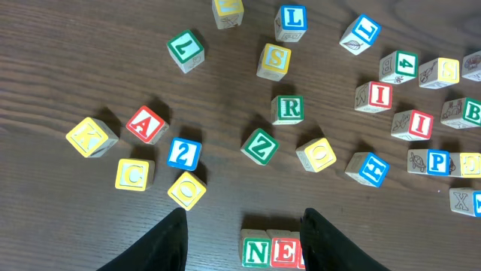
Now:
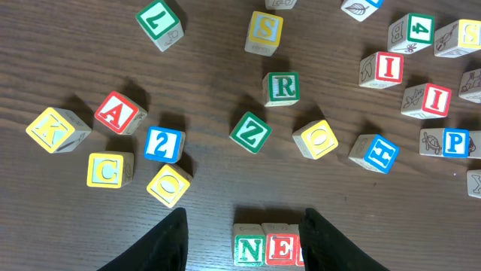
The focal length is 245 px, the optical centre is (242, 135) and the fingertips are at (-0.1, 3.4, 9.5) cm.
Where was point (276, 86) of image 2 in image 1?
[284, 107]
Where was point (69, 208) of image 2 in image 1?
[93, 209]
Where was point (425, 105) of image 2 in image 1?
[411, 129]
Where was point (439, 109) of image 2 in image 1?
[423, 132]
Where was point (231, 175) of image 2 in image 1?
[241, 184]
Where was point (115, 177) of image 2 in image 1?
[140, 181]
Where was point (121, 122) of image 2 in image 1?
[149, 132]
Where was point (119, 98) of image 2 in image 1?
[148, 112]
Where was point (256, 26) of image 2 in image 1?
[268, 56]
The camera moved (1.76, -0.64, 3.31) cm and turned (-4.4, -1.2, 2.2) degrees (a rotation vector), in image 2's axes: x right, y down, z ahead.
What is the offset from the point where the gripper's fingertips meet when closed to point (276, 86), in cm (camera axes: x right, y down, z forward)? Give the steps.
In image 1: (284, 107)
Lens distortion: small
Without the rotation = (284, 107) rotated by (4.4, 1.2, -2.2) degrees = (288, 86)
Parallax in x = 288 - 276 = 12 px
Pixels from centre = 288 - 242 = 46 px
Depth = (focal length * move right - pixels from centre * move ahead) / parallax = (245 * 1.76 - 46 * 3.31) / 12 = (431.2 - 152.26) / 12 = 278.94 / 12 = 23.2 cm
Right of the camera = (x - centre x) * depth / focal length = (276 - 242) * 23.2 / 245 = 3.2 cm
Down from the camera = (y - centre y) * depth / focal length = (86 - 135) * 23.2 / 245 = -4.6 cm
Offset = (right, down, depth) - fingertips = (3.2, -4.6, 23.2) - (-0.1, 3.4, 9.5) = (3.3, -8.0, 13.7) cm
Between the fingers? no
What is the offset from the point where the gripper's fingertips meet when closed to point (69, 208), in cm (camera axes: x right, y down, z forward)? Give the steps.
In image 1: (93, 209)
Lens distortion: small
Without the rotation = (93, 209) rotated by (4.4, 1.2, -2.2) degrees = (105, 193)
Parallax in x = 105 - 69 = 36 px
Pixels from centre = 105 - 242 = -137 px
Depth = (focal length * move right - pixels from centre * move ahead) / parallax = (245 * 1.76 - (-137) * 3.31) / 36 = (431.2 - (-453.47)) / 36 = 884.67 / 36 = 24.6 cm
Right of the camera ~ -17.6 cm
Down from the camera ~ 7.4 cm
Offset = (right, down, depth) - fingertips = (-17.6, 7.4, 24.6) - (-0.1, 3.4, 9.5) = (-17.5, 4.0, 15.1) cm
Between the fingers? no
